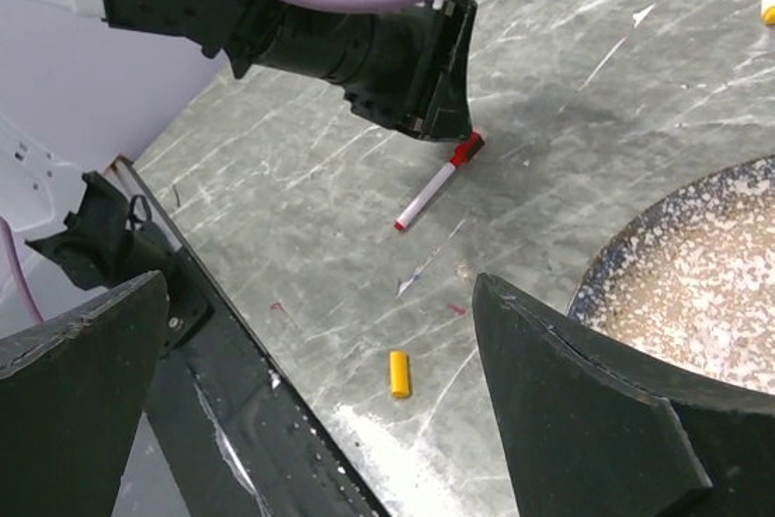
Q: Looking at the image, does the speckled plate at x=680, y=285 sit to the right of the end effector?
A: yes
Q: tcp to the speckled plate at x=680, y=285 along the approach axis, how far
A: 96 mm
